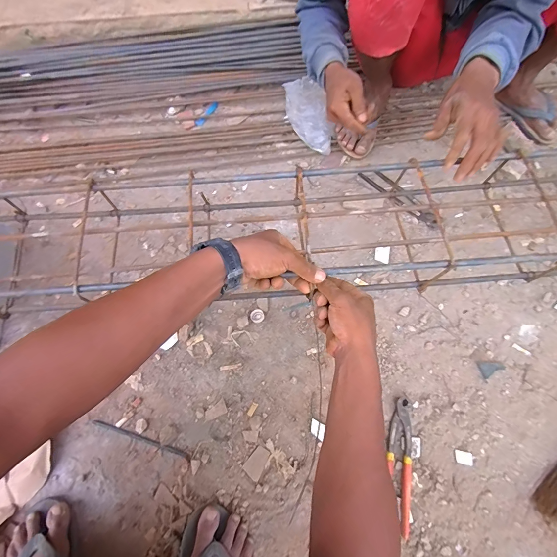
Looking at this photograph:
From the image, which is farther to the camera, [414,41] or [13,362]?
[414,41]

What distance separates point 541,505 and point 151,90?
1304mm

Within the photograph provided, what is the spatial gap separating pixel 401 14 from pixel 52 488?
103.0cm

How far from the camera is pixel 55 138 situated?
0.889 metres

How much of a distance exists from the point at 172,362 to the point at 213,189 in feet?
1.453

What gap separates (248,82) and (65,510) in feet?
3.571

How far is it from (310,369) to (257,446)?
0.175m

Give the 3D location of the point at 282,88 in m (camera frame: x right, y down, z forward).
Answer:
(0.012, -0.549, 0.916)

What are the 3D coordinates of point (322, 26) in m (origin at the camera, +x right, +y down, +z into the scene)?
(0.087, -0.493, 0.621)

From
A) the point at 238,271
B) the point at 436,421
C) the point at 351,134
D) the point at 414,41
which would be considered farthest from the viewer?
the point at 351,134

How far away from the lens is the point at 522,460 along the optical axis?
1.878 feet

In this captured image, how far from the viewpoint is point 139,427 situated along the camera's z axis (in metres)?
0.608

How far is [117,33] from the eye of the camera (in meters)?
0.973

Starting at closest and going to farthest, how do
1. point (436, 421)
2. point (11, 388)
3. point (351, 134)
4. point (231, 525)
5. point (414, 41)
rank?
1. point (11, 388)
2. point (231, 525)
3. point (436, 421)
4. point (414, 41)
5. point (351, 134)

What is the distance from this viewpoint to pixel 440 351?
66.0 cm

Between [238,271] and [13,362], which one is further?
[238,271]

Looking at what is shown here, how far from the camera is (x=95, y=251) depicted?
2.476ft

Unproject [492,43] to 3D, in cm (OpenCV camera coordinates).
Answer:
(34.0, -37.3, 50.2)

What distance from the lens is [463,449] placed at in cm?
58.7

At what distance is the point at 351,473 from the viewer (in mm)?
337

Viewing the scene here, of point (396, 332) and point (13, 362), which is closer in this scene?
point (13, 362)

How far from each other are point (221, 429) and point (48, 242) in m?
0.599

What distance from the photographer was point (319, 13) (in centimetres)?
62.0
